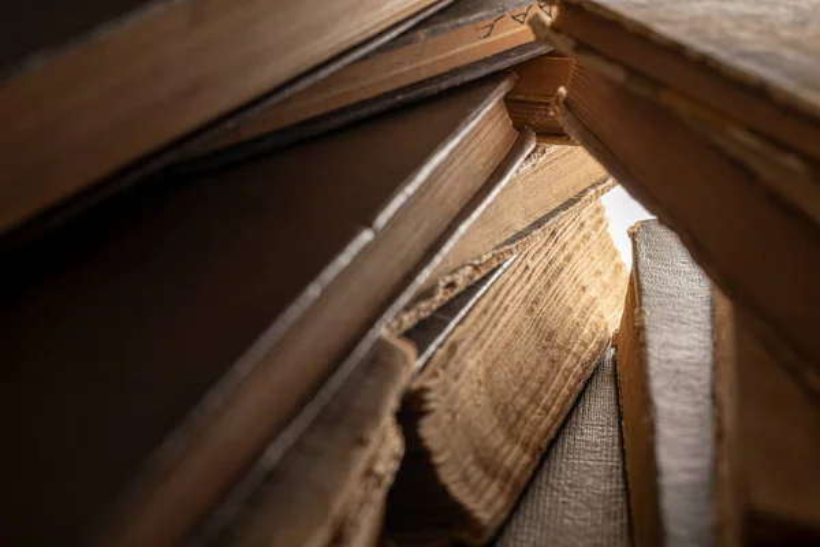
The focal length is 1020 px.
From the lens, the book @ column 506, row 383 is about 16 inches away.
